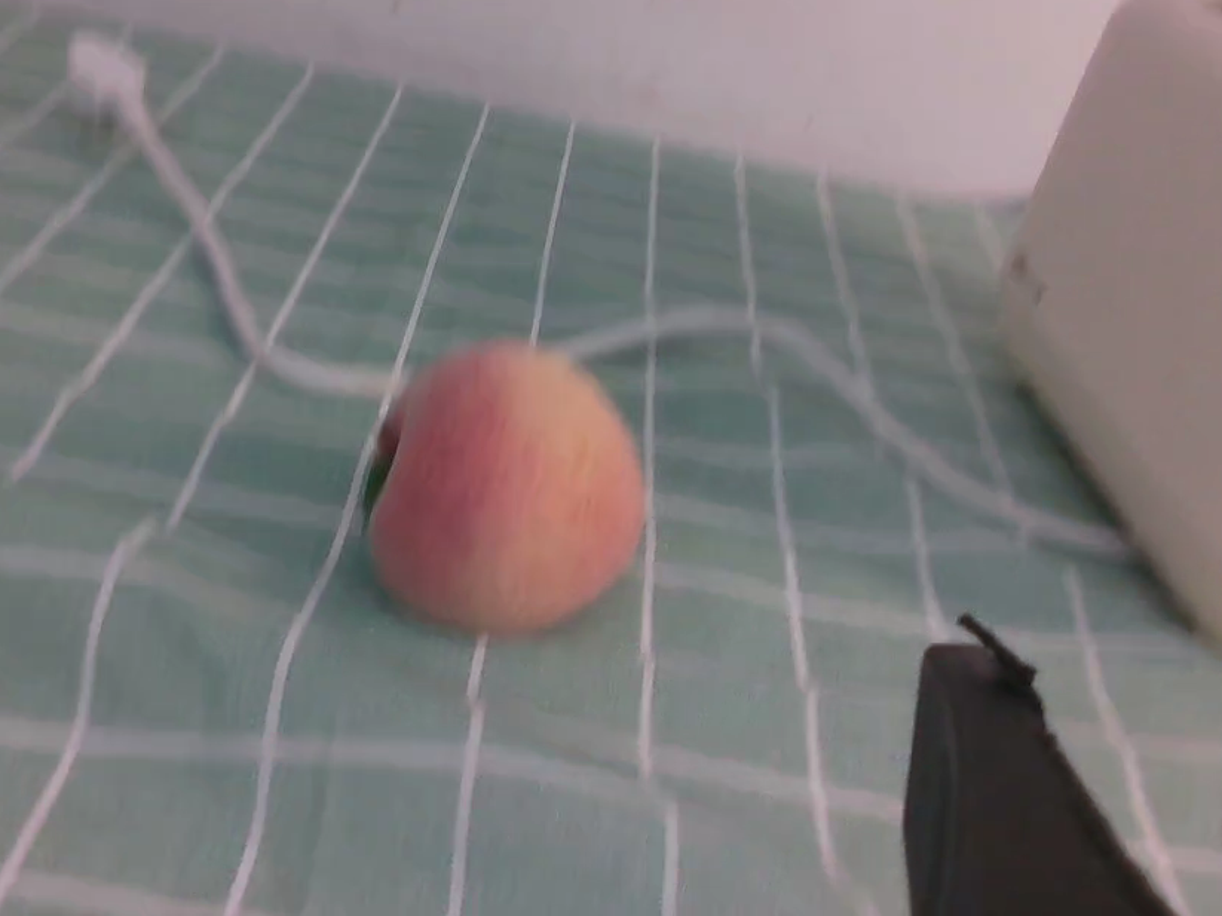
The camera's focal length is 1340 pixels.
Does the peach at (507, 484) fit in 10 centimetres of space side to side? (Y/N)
Y

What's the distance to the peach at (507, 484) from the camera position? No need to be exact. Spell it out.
thirty-four centimetres

